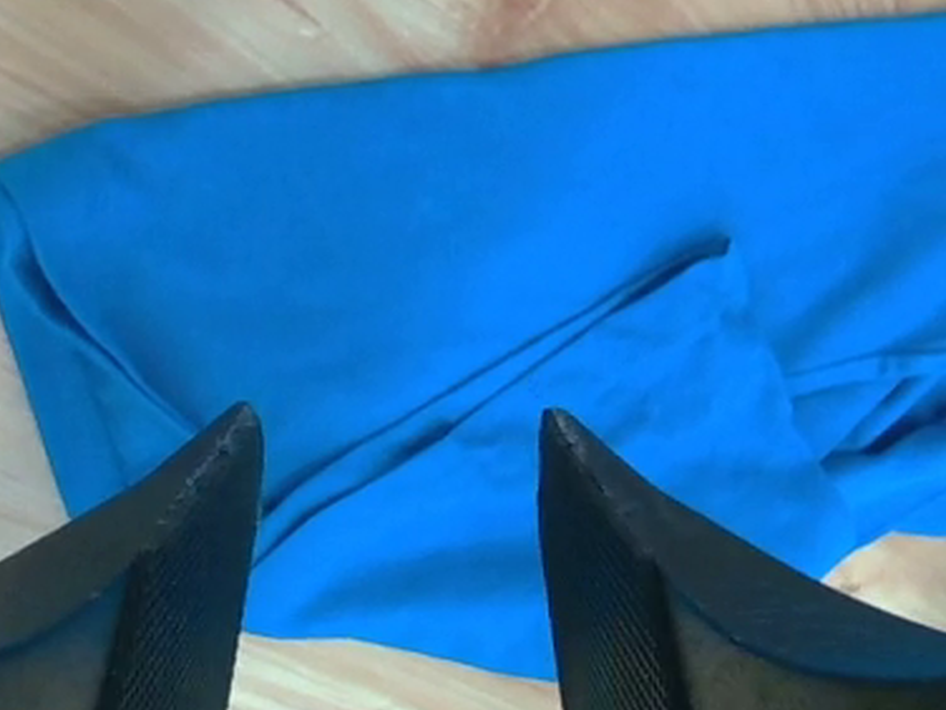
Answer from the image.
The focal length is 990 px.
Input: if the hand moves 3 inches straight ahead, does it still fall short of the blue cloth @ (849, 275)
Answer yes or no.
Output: yes
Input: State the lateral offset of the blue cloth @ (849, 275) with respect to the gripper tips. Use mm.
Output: right 149
